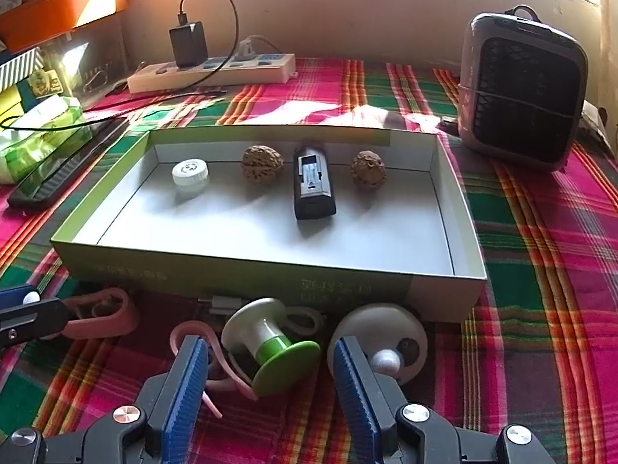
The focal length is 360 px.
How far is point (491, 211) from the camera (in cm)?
22.7
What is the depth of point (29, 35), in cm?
41.7
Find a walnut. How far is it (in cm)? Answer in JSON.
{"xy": [261, 162], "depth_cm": 25.1}
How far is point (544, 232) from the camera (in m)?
0.205
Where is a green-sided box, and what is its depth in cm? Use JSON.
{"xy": [400, 241], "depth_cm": 21.2}
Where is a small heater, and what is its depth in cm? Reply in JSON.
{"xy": [523, 73], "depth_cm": 20.5}
